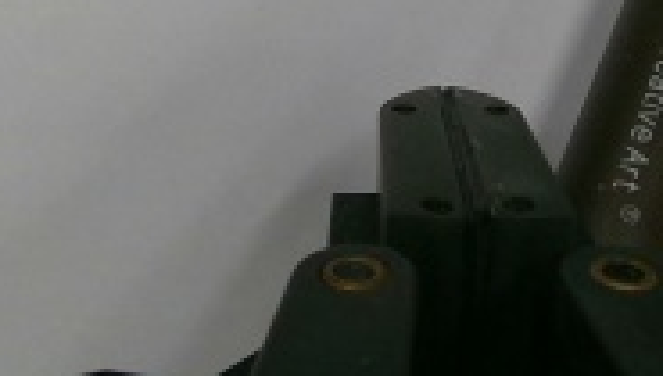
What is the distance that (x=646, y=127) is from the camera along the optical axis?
0.310 feet

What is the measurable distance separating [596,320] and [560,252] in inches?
0.49

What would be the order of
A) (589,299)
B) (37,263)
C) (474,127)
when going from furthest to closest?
(37,263) → (474,127) → (589,299)

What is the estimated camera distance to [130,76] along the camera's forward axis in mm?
126

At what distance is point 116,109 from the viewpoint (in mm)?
124

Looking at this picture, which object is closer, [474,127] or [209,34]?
[474,127]

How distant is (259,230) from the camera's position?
11.7cm

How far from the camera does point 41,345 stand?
114 mm

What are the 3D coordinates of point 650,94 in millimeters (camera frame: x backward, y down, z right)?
(-96, -12, 41)

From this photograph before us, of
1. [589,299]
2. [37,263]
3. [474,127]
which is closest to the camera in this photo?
[589,299]

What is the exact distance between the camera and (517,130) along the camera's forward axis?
9.2 centimetres

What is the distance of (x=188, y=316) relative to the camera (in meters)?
0.11

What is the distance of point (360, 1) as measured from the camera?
127mm

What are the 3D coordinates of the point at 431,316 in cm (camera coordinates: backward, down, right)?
(-7.9, 1.3, 1.0)

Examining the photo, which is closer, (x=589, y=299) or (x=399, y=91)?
(x=589, y=299)

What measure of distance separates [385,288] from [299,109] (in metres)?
0.06

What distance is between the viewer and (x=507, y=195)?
0.08m

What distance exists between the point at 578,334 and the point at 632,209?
3.0cm

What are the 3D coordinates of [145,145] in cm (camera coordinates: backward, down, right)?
(-12.2, -0.7, -2.8)

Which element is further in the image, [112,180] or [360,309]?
[112,180]

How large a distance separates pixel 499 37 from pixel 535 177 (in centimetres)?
4.8

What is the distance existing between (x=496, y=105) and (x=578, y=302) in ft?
0.12
